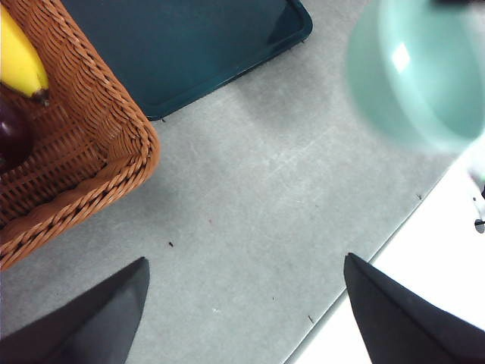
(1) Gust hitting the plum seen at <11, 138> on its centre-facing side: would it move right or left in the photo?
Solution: left
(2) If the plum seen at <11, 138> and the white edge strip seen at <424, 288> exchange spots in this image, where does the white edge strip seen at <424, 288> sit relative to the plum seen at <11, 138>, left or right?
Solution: left
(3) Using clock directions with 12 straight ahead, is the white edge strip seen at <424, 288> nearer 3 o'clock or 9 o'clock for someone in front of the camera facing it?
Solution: 9 o'clock
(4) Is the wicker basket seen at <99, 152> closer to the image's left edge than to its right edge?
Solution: yes
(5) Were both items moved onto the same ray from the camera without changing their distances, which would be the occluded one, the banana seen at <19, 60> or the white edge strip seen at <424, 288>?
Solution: the white edge strip
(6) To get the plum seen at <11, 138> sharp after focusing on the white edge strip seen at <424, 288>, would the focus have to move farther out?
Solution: no
